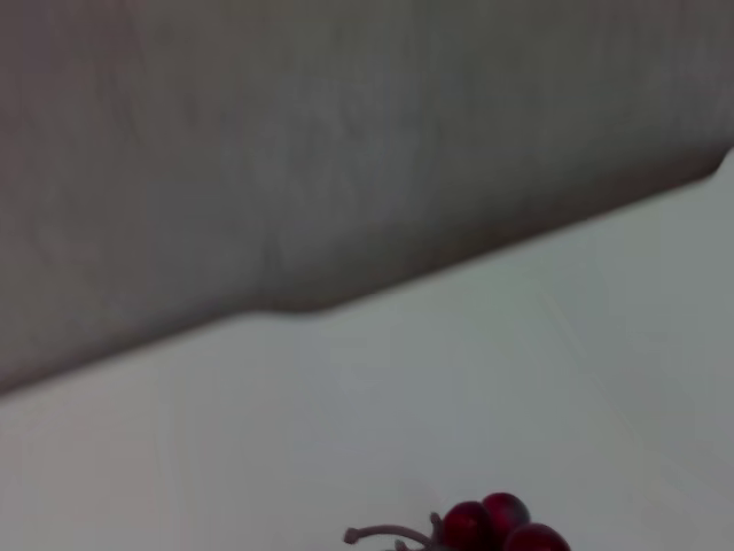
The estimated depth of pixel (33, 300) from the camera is 454 millimeters.
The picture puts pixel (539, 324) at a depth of 466 millimeters.
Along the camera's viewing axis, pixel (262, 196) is 464 millimeters out.
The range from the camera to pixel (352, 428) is 418 millimeters.
